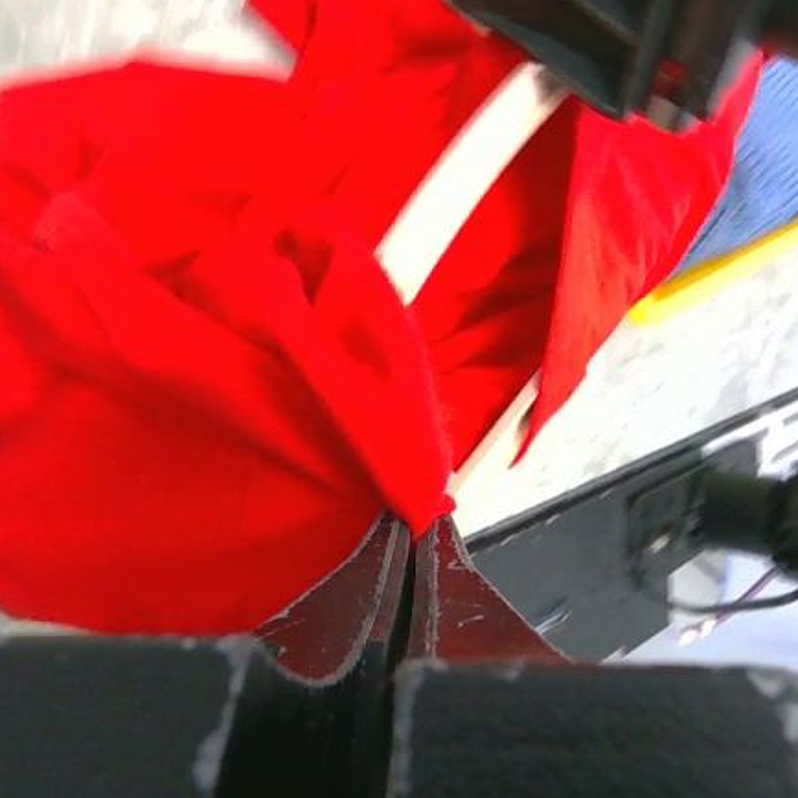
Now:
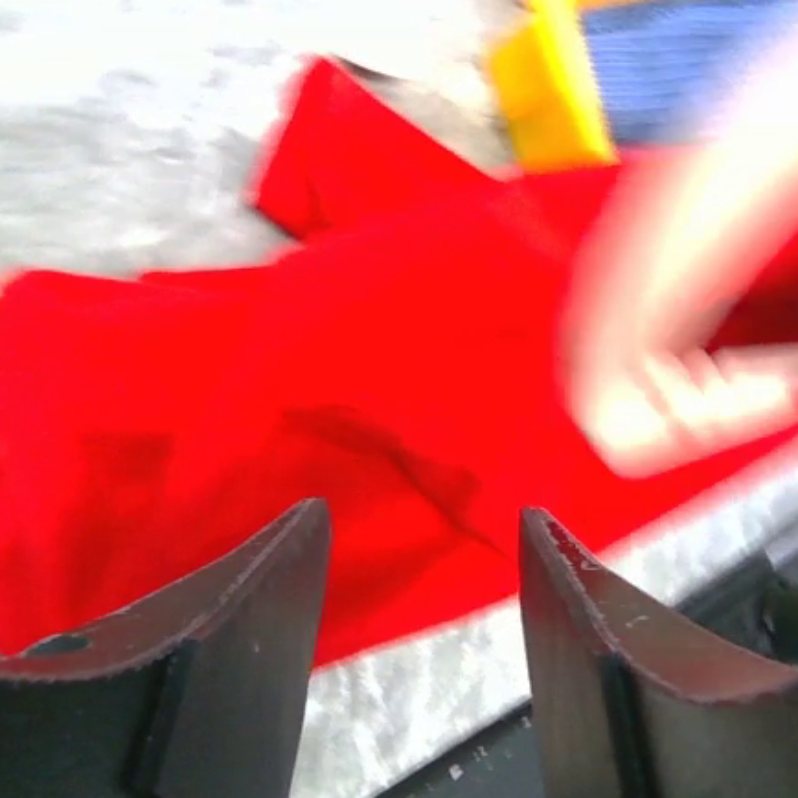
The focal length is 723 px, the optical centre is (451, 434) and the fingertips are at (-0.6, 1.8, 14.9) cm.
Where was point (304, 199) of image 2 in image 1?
[303, 9]
